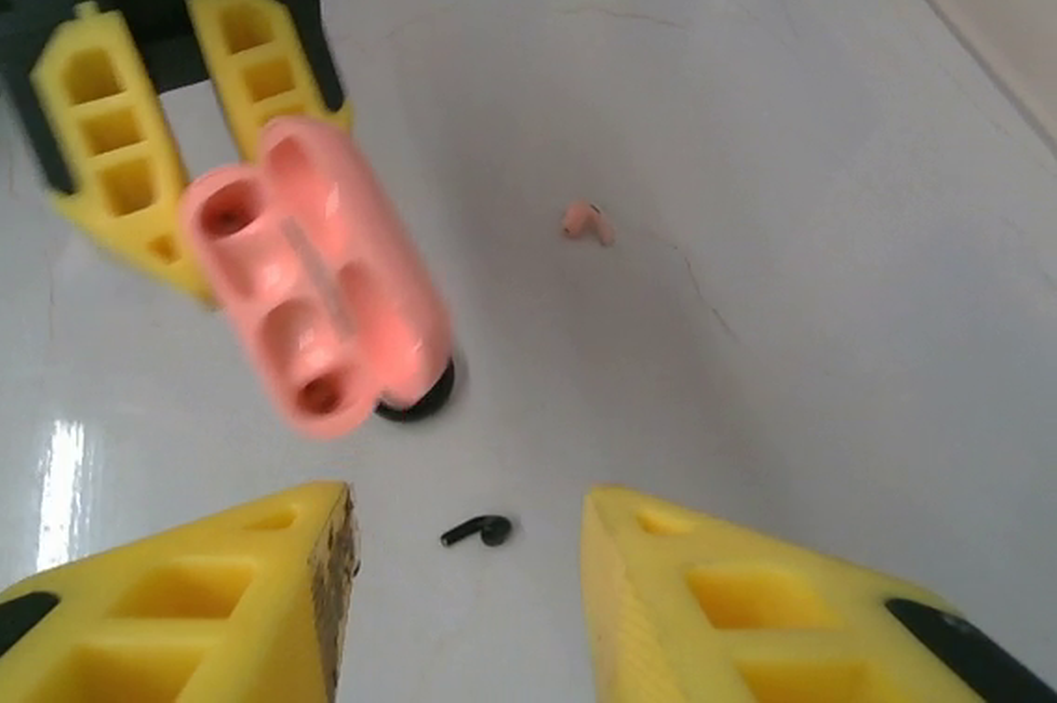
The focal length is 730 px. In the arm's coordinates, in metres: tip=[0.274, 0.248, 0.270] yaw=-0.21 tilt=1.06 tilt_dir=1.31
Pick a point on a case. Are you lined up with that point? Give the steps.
Case: at (322, 294)
Where the gripper would land, going straight down: (410, 673)
Offset right in the image ~ -0.026 m
Offset up in the image ~ 0.049 m
Image right, in the arm's axes = (cos(yaw), sin(yaw)) = (cos(-0.21), sin(-0.21)) = (0.978, -0.208)
Image up, in the arm's axes = (-sin(yaw), cos(yaw)) = (0.208, 0.978)
Move = offset right * image right + offset up * image up = -0.026 * (0.978, -0.208) + 0.049 * (0.208, 0.978) = (-0.015, 0.053) m
Target = tip + move = (0.274, 0.248) + (-0.015, 0.053) = (0.259, 0.301) m
Distance to move = sqrt((-0.015)**2 + 0.053**2) = 0.055 m
Lined up (within 0.02 m)? 0.055 >= 0.02, so no
